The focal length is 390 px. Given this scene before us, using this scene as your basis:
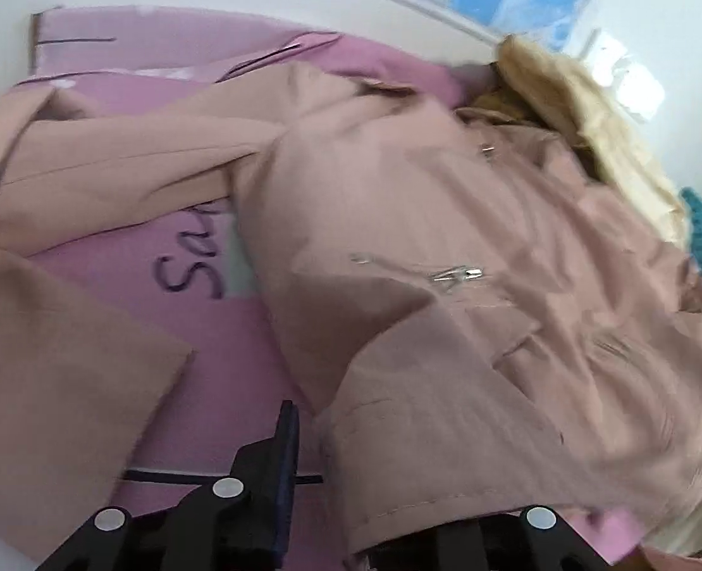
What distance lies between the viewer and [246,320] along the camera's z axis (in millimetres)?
189

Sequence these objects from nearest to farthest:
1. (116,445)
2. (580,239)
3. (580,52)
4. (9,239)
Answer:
(116,445) < (9,239) < (580,239) < (580,52)

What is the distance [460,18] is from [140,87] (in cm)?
40.9

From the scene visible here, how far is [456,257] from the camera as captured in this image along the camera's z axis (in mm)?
253

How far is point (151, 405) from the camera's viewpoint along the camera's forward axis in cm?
13.7

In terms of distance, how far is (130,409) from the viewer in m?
0.132

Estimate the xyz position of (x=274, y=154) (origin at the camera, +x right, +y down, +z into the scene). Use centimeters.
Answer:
(-4.7, -8.3, 23.3)

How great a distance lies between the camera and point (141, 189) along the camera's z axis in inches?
7.35

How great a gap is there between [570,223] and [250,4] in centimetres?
44.5

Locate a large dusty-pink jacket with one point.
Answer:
(421,287)

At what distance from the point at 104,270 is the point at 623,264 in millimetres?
452

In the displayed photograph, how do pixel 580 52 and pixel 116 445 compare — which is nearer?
pixel 116 445

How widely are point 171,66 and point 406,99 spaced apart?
287 millimetres

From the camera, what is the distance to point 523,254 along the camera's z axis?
284 mm

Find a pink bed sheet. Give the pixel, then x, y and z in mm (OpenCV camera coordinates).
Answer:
[231, 351], at (-56, 30, 175)

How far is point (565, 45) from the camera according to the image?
17.95 inches

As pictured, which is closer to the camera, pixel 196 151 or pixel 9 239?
pixel 9 239

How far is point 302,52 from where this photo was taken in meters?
0.416

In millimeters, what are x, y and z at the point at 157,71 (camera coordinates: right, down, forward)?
(-231, -271, 385)
